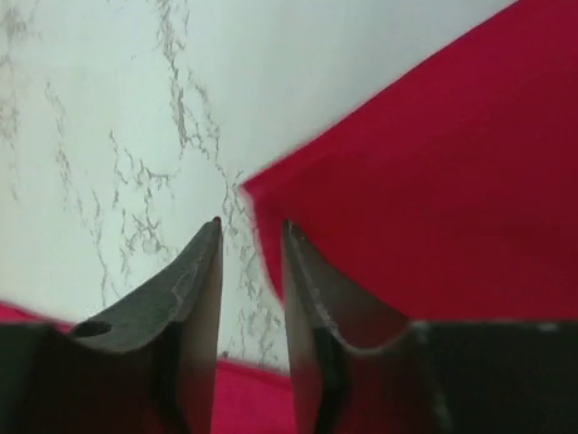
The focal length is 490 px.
Operator: Going by the picture, should the fabric at column 489, row 190 be shifted right or left to make it more off-centre?
Robot: right
Operator: Of two statements, 'the fabric at column 489, row 190 is left of the centre' and 'the fabric at column 489, row 190 is right of the centre', which is true, the second or the first?
Robot: the second
